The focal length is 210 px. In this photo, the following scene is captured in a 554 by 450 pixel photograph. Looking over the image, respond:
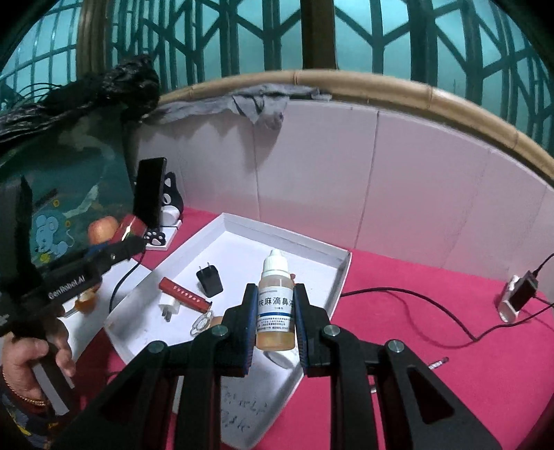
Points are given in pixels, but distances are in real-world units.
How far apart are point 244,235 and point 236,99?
251 millimetres

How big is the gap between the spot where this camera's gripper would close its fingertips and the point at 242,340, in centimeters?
5.6

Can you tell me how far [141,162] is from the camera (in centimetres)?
37.4

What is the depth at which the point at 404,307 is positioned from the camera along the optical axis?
27.4 cm

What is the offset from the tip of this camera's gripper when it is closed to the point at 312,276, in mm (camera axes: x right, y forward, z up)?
(58, 202, -31)

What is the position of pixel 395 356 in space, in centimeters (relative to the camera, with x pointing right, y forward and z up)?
(4.4, 5.9, -4.4)

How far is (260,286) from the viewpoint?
11.6 cm

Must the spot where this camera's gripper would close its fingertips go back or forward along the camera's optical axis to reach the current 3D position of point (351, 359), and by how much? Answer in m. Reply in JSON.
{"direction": "back", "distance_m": 0.069}

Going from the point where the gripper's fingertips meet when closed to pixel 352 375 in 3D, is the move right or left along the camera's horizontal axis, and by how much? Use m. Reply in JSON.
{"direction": "right", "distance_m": 0.023}

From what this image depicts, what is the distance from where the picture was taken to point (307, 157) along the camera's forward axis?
323 millimetres

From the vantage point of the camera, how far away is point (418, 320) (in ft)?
0.823

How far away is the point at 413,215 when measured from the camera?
30.1 cm

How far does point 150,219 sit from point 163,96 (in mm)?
290

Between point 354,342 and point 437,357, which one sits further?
point 437,357

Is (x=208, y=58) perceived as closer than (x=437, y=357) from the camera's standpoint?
No

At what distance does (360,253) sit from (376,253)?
33mm

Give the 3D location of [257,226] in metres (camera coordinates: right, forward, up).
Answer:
(-0.032, 0.383, 0.012)

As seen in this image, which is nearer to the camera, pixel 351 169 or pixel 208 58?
pixel 351 169

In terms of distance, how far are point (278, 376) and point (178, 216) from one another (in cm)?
37.0

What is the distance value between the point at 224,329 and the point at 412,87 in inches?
14.48

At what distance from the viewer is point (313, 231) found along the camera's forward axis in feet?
1.320

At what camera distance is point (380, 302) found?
28.8 cm

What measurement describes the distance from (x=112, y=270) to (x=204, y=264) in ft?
0.687

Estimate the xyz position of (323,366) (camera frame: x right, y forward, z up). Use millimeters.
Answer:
(17, 65, -48)

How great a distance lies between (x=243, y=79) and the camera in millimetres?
301

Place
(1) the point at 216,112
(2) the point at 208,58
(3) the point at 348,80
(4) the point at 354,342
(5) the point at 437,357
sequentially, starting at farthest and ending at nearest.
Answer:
1. (2) the point at 208,58
2. (1) the point at 216,112
3. (3) the point at 348,80
4. (5) the point at 437,357
5. (4) the point at 354,342

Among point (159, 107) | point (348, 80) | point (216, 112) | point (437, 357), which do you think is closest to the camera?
point (437, 357)
